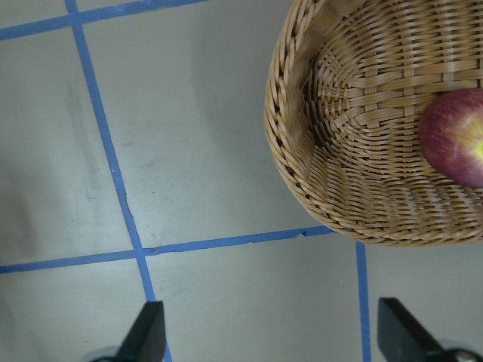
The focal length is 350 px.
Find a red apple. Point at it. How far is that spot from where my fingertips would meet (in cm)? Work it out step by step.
Where the fingertips would meet: pixel (268, 307), depth: about 16.0 cm
Red apple: pixel (451, 121), depth: about 27.1 cm
Ahead = object depth - fingertip depth = 27.1 - 16.0 = 11.1 cm
Right of the fingertips: about 15.0 cm
Down from the fingertips: about -10.4 cm
Total distance = sqrt(ahead^2 + right^2 + down^2) = sqrt(11.1^2 + 15.0^2 + (-10.4)^2) = 21.4 cm
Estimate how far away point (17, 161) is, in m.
0.355
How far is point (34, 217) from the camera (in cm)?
37.4
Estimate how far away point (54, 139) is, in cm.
34.7
